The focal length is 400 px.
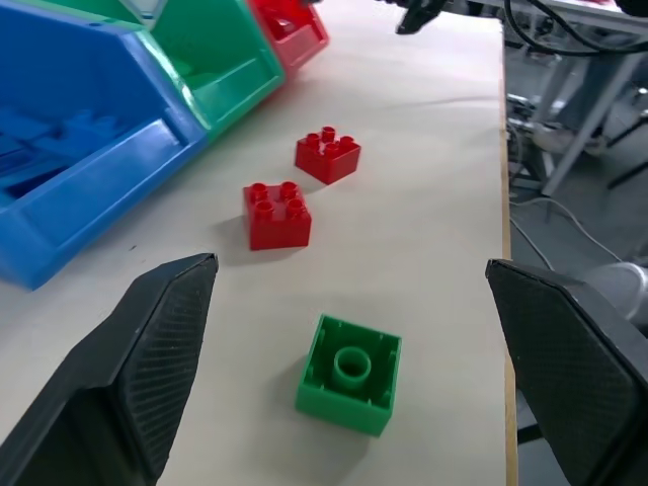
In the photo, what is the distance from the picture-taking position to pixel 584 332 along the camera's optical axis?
6.6 centimetres

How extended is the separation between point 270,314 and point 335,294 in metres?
0.032

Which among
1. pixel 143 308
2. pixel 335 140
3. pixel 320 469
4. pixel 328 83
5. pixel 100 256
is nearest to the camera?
pixel 143 308

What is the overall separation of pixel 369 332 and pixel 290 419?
42 millimetres

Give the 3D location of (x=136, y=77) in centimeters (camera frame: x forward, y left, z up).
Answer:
(20.7, 9.7, 8.8)

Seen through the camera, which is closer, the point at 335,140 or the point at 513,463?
the point at 513,463

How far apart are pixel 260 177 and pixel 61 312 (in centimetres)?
13.5

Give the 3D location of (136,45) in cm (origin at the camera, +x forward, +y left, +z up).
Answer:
(20.4, 9.6, 10.3)

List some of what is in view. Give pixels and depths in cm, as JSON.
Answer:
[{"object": "bins", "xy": [91, 167], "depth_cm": 17.0}, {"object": "green block", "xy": [349, 375], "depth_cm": 14.9}]

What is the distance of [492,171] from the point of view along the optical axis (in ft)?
0.955

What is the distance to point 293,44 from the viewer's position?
13.44 inches

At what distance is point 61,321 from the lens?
6.43 inches

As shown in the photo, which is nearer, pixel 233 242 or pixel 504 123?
pixel 233 242

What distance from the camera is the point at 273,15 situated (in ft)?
1.293

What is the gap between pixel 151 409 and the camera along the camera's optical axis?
6.4 centimetres

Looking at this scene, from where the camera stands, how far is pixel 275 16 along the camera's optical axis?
1.291ft

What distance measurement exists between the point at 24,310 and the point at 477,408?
187 mm

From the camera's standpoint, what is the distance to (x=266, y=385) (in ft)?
0.498
